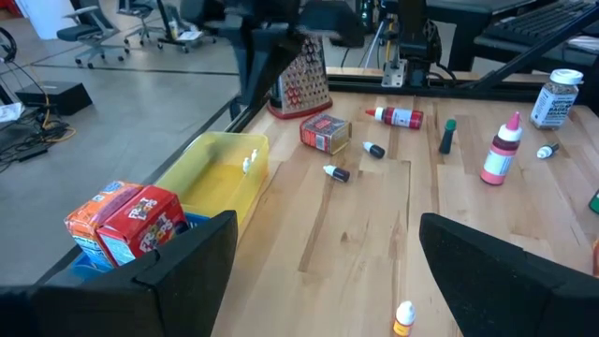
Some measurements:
**From where this photo was taken, how far away is the red-handled grater at x=301, y=84?
A. 30.2 cm
B. 58.9 cm
C. 224.6 cm
D. 115.0 cm**
B

**From where this photo was taken, how far away is the yellow tray at x=220, y=173?
A. 8.5 cm
B. 27.4 cm
C. 48.9 cm
D. 15.3 cm**
C

**From where this photo was taken, how far away is the surface at x=45, y=95?
A. 118.7 cm
B. 228.1 cm**
B

**From where this photo was taken, how far away is the surface at x=511, y=153?
A. 83.3 cm
B. 38.5 cm**
B

